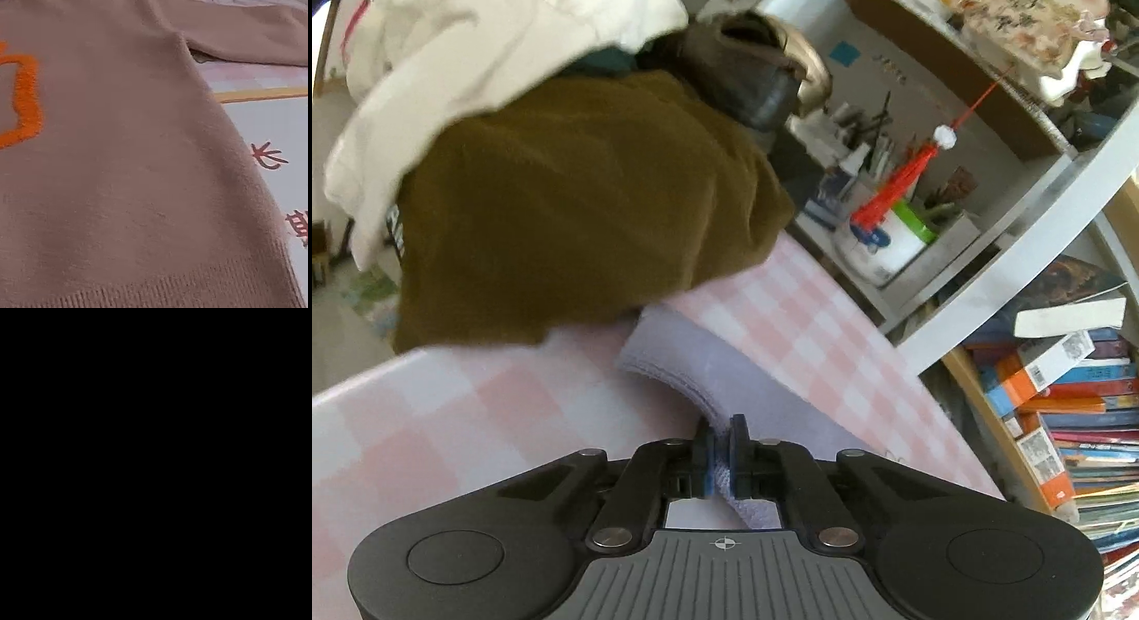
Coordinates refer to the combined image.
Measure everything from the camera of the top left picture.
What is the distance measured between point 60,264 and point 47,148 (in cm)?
8.6

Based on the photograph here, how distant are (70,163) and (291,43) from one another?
274mm

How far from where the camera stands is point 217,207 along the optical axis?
0.23 meters

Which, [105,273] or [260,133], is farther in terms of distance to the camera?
[260,133]

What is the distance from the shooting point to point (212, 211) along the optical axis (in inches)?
9.11

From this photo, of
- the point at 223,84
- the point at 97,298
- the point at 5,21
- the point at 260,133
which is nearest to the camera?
the point at 97,298

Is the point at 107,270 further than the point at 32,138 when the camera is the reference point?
No

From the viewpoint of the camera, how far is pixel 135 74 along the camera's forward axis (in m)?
0.33

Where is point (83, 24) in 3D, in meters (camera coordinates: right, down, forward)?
(-0.066, -0.123, 0.395)

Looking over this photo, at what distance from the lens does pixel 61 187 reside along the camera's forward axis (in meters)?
0.24

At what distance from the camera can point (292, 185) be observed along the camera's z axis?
265mm

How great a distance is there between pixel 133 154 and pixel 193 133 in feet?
0.15

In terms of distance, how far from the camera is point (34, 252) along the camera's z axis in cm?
20.1

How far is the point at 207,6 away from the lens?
461 mm

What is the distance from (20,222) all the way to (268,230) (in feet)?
0.42

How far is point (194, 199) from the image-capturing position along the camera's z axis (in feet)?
0.78

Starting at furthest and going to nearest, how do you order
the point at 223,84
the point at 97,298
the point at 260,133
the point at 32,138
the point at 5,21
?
the point at 5,21 → the point at 223,84 → the point at 260,133 → the point at 32,138 → the point at 97,298

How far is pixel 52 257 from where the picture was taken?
20.1 cm

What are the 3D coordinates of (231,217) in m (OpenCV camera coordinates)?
(0.041, 0.034, 0.227)

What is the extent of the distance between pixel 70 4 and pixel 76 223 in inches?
11.41

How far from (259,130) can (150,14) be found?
18.8 cm

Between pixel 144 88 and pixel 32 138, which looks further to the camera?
pixel 144 88

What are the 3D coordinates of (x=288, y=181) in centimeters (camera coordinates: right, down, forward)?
(8.5, 1.6, 26.7)
